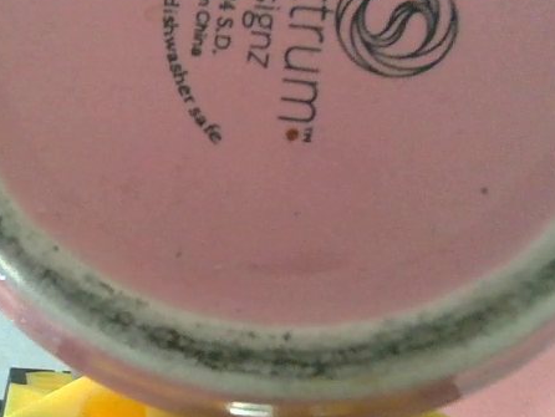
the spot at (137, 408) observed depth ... 6.9 centimeters.
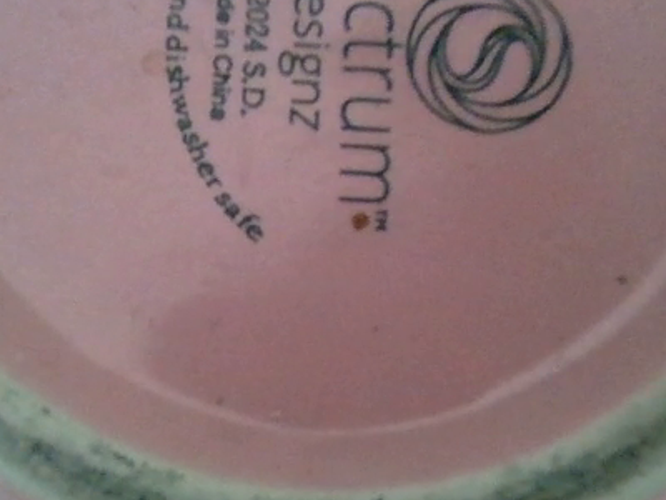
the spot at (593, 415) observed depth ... 4.0 centimeters.
